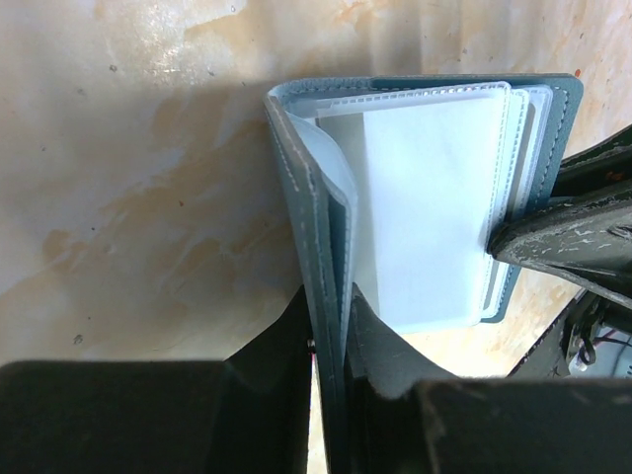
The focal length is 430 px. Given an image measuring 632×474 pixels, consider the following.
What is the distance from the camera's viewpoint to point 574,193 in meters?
0.14

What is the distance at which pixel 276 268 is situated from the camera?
0.14 metres

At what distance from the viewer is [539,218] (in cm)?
13.1

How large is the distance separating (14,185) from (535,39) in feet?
0.74

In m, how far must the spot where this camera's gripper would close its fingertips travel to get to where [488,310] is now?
0.07

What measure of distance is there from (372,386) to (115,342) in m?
0.08

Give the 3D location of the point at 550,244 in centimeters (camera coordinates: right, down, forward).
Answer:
(7.6, 0.2, 13.5)

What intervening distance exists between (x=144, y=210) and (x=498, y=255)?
0.356 feet

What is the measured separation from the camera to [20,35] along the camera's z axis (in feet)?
0.27

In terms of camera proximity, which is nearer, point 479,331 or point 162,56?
point 162,56

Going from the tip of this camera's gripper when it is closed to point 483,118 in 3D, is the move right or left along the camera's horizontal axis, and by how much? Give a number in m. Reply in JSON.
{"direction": "right", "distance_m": 0.042}

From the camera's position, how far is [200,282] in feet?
0.41

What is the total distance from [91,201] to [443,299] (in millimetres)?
117

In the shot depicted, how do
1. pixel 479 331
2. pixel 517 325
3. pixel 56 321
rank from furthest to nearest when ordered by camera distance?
pixel 517 325 > pixel 479 331 > pixel 56 321

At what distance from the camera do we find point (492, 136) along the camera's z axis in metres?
0.12

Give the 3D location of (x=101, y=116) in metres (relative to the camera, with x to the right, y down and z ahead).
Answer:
(-0.047, -0.026, 0.094)

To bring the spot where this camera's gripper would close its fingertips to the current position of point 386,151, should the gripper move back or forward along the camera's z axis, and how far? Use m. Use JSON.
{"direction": "back", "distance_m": 0.030}

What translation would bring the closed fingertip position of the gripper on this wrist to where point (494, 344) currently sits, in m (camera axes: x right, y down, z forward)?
(0.127, 0.060, 0.161)

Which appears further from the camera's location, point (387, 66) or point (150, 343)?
point (387, 66)

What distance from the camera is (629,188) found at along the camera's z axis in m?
0.13

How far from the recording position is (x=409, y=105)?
0.11 meters

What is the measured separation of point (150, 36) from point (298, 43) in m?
0.04

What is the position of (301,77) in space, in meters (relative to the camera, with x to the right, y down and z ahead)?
(-0.004, -0.047, 0.125)

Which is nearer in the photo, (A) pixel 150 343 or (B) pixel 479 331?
(A) pixel 150 343

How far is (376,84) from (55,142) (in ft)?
0.27

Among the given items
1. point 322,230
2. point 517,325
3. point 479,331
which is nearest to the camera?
point 322,230

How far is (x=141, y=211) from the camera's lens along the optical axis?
0.11m
